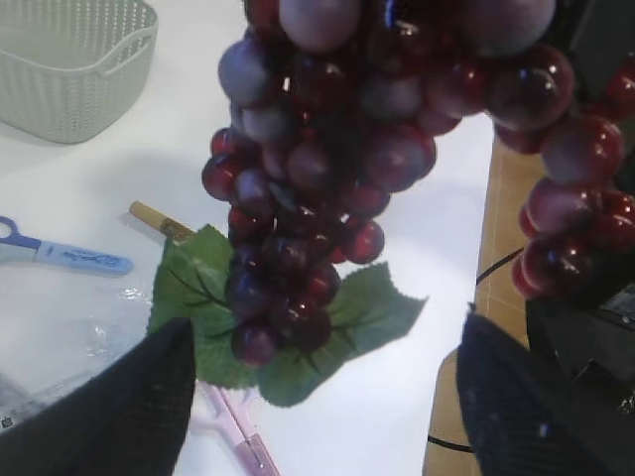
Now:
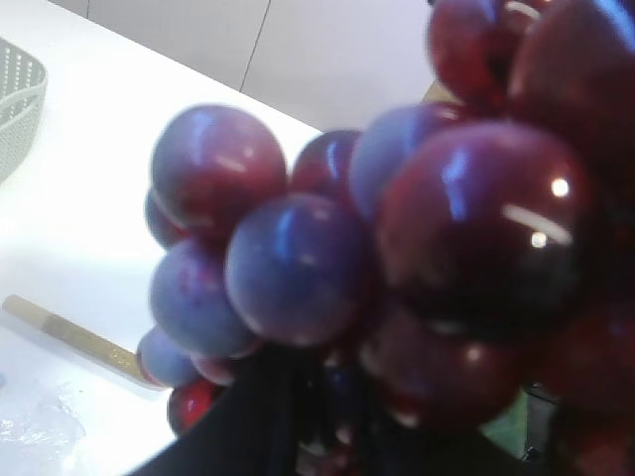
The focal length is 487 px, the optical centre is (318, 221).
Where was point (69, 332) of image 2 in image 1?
[181, 233]
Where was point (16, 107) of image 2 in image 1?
[133, 46]
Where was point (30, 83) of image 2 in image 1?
[144, 25]
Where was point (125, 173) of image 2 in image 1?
[220, 109]
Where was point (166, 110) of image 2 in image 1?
hidden
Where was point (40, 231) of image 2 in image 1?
[154, 155]
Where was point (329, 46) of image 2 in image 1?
out of view
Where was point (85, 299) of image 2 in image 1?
[192, 210]
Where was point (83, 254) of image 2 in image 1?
[189, 175]
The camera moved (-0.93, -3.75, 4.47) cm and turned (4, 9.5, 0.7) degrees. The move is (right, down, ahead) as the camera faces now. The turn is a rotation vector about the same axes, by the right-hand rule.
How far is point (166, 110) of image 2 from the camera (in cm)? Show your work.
In image 1: hidden, so can't triangulate
Depth by eye ≈ 58.7 cm
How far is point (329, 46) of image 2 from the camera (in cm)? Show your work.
In image 1: out of view, so can't triangulate
Depth by eye ≈ 82.1 cm
